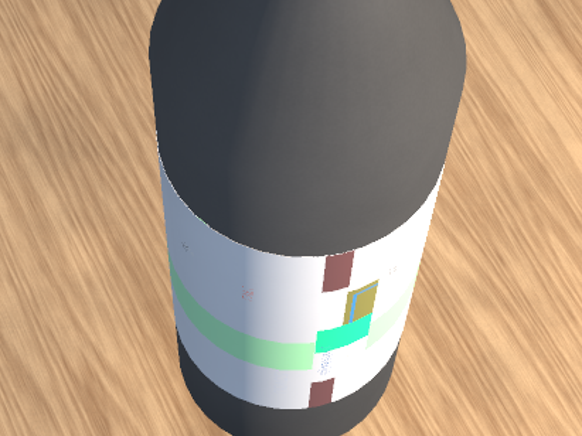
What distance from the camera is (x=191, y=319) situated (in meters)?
0.430

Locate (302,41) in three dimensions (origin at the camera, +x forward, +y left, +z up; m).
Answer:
(0.301, -0.002, 0.037)

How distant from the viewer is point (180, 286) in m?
0.421

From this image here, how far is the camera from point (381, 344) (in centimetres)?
43.8

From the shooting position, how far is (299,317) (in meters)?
0.392

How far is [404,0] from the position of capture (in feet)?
1.004

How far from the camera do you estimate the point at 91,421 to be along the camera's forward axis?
1.622 ft

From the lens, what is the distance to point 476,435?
0.496m

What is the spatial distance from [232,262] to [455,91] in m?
0.076

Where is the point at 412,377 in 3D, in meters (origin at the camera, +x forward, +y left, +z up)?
(0.505, -0.043, -0.056)

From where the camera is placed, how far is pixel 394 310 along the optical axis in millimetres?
421

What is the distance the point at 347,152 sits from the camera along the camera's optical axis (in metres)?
0.321

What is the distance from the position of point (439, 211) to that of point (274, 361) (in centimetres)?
13.6

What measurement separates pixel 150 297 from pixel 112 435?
51 mm

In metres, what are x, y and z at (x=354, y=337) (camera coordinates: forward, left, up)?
(0.415, -0.018, -0.034)

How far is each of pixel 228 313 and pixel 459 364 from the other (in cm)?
13.3
